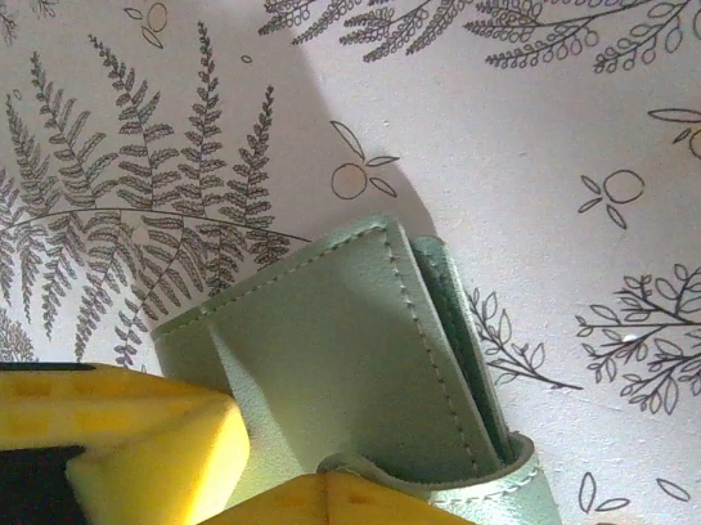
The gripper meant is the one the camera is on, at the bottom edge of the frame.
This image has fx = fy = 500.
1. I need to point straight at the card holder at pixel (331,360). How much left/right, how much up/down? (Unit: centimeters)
0.1 cm to the right, 2.1 cm up.
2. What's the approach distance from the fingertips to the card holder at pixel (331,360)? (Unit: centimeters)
1.5 cm.
